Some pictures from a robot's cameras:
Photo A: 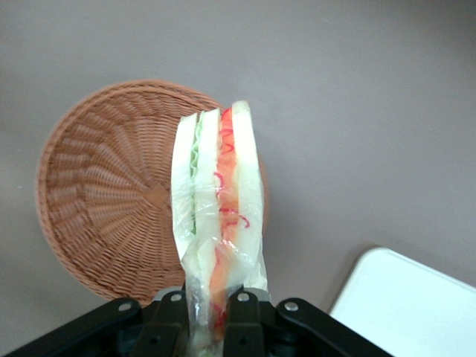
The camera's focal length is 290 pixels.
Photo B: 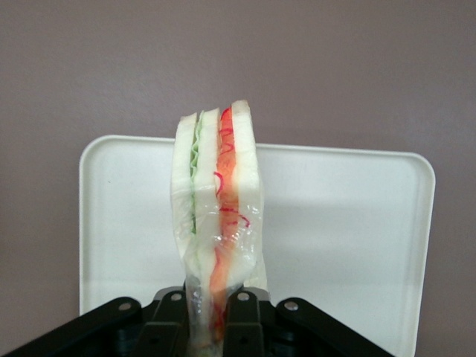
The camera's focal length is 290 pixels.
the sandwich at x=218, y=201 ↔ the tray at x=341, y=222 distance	22.1 centimetres
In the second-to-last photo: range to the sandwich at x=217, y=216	13.9 centimetres
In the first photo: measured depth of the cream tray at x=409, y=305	42.1 centimetres
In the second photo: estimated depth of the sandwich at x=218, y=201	14.3 centimetres
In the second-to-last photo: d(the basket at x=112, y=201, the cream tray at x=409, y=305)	45.5 centimetres
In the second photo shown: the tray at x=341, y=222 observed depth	32.3 centimetres
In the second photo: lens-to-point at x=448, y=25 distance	31.3 centimetres
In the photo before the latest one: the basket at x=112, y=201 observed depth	40.4 centimetres
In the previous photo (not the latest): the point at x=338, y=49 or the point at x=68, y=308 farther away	the point at x=68, y=308
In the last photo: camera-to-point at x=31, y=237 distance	29.8 centimetres
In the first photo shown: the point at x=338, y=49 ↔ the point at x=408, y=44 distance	9.1 centimetres
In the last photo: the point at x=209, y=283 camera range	12.2 centimetres
